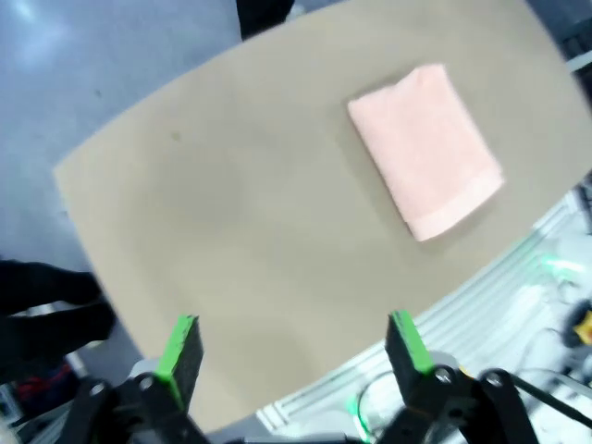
Prompt: How far is point column 93, row 113 from me, looking through this camera, in centimeters?
Response: 138.2

Prompt: Can you tell how far point column 216, row 93 is from the camera, in centimeters?
Response: 55.3

Prompt: Guess how far point column 191, row 353 is from the lens. I need it in centimeters.
Response: 12.3

